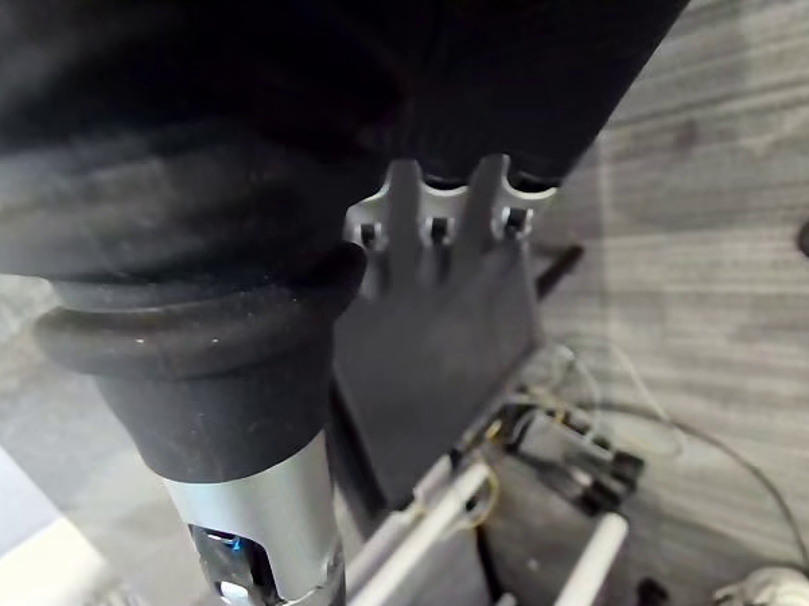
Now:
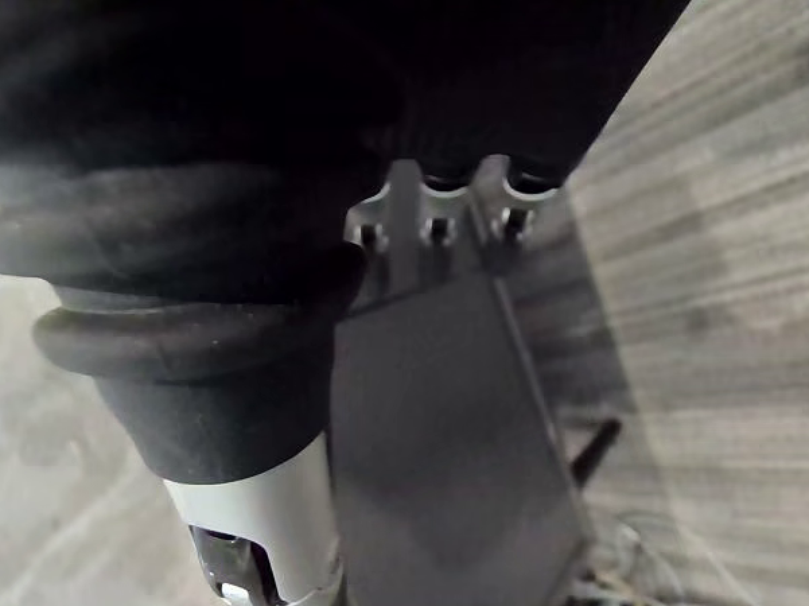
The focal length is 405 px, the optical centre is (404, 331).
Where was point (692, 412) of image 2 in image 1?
[653, 237]
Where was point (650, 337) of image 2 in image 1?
[634, 155]
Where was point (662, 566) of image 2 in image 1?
[588, 379]
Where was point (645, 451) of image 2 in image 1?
[598, 277]
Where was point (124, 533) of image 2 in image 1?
hidden
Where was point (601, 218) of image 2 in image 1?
hidden
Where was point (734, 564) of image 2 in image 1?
[650, 378]
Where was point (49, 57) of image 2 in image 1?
on the gripper
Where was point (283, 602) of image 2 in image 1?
on the gripper
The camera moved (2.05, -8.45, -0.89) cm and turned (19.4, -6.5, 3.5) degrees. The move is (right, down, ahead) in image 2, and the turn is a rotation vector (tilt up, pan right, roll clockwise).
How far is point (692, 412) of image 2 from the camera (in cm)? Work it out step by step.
Match in image 1: (653, 237)
Lens distortion: small
With the camera's turn undone = (653, 237) rotated by (-19.4, 6.5, -3.5) degrees = (711, 357)
Parallax in y = 357 - 412 = -55 px
Pixels from centre = 357 - 331 = 26 px
Depth = (focal length · move down - pixels from centre · move ahead) / parallax = (405 · (-8.45) - 26 · (-0.89)) / (-55) = (-3422.25 - (-23.14)) / (-55) = -3399.11 / (-55) = 61.8 cm
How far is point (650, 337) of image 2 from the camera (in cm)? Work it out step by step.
Match in image 1: (634, 155)
Lens distortion: small
With the camera's turn undone = (634, 155) rotated by (-19.4, 6.5, -3.5) degrees = (667, 281)
Parallax in y = 281 - 337 = -56 px
Pixels from centre = 281 - 331 = -50 px
Depth = (focal length · move down - pixels from centre · move ahead) / parallax = (405 · (-8.45) - (-50) · (-0.89)) / (-56) = (-3422.25 - 44.5) / (-56) = -3466.75 / (-56) = 61.9 cm
